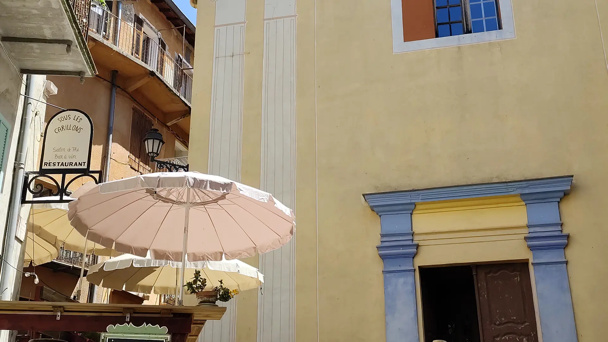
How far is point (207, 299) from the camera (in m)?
6.336
